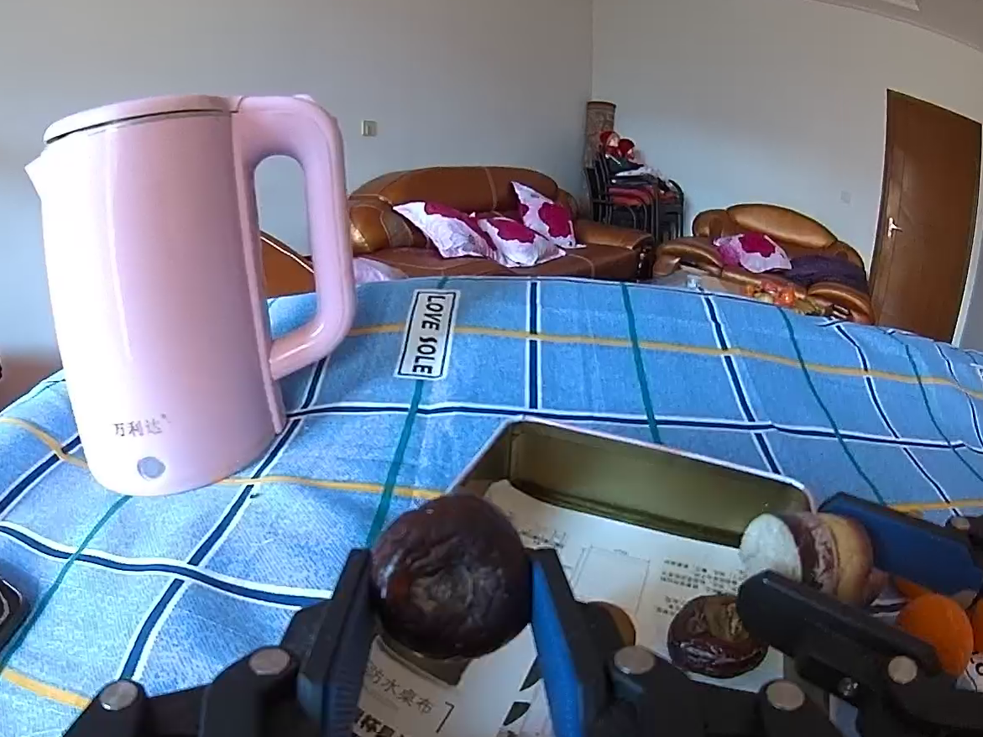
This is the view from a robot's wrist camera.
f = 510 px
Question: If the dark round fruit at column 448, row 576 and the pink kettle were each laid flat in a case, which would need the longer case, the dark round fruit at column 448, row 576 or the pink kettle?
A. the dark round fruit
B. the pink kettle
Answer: B

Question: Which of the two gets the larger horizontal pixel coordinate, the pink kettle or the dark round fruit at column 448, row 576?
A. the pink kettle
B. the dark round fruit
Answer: B

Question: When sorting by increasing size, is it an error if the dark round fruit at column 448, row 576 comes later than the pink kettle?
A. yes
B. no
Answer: A

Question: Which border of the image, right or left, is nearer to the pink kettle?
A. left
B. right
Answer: A

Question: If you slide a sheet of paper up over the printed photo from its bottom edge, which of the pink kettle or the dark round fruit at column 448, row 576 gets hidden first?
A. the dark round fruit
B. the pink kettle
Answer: A

